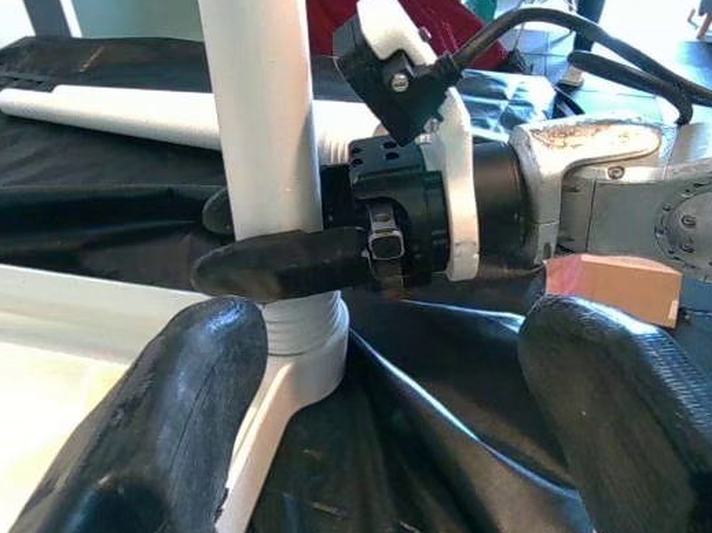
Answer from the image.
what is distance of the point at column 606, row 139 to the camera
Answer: ~21.9 centimeters
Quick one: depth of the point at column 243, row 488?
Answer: ~20.2 centimeters
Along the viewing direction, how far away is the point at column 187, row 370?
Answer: ~7.1 centimeters
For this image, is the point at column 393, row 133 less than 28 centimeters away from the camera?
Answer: yes
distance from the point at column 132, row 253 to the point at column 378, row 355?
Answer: ~18.4 centimeters
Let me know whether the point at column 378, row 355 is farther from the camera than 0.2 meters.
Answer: yes
